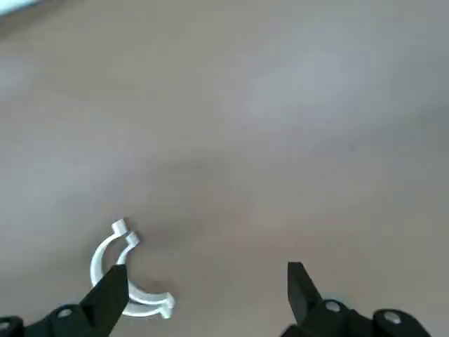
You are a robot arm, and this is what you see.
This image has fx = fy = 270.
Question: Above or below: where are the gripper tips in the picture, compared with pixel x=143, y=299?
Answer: above

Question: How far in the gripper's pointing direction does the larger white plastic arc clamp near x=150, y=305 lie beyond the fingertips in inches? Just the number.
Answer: 12.5

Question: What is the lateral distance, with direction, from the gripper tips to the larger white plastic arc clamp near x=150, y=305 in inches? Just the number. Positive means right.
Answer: -5.2

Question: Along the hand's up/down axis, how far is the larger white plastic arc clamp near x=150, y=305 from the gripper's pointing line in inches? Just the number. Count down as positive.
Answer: +9.2

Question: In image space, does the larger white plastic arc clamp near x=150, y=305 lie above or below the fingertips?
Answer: below

